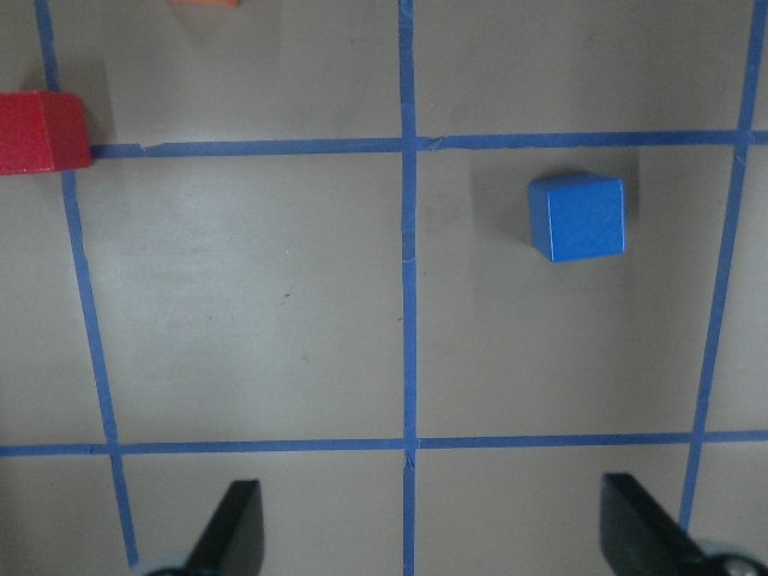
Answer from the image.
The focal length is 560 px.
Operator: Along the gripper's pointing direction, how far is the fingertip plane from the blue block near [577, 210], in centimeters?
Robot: roughly 21.3 cm
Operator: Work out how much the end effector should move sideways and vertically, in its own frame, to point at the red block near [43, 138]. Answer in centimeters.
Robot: 22.7 cm to the left, 13.0 cm up
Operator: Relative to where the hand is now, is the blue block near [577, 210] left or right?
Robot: right
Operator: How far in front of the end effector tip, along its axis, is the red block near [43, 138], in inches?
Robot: roughly 8.0 in
